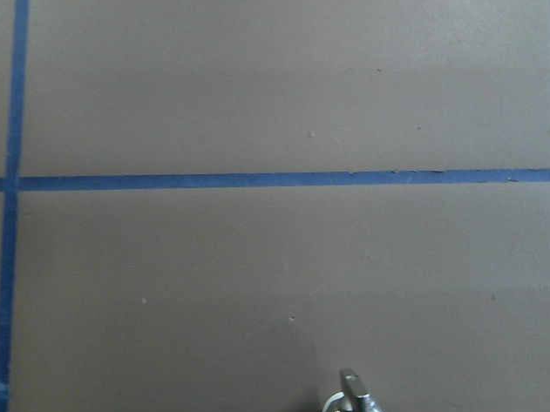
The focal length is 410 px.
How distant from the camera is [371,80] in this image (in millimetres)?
300

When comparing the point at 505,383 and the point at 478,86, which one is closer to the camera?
the point at 505,383

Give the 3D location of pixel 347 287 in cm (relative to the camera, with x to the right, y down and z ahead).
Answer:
(5.0, 5.7, 28.0)

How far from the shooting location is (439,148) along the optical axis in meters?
0.297

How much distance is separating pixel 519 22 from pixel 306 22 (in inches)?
6.63

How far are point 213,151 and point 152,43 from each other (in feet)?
0.298

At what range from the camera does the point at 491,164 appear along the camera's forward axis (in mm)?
299

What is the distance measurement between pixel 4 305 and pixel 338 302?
22.1cm

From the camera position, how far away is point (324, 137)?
11.48 inches

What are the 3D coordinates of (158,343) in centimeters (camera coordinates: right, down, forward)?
(-7.7, 9.1, 26.7)

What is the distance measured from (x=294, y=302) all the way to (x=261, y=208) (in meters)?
0.068

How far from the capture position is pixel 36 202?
0.893 feet

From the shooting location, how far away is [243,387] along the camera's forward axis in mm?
267

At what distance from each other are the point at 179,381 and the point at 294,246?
116 mm

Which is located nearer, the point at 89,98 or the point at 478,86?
the point at 89,98

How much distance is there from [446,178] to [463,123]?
0.044 meters

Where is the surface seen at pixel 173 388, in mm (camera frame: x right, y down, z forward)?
(-67, 120, 264)

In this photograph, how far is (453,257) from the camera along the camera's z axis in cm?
28.8

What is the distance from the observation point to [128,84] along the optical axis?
0.286m

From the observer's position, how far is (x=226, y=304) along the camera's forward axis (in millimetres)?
273
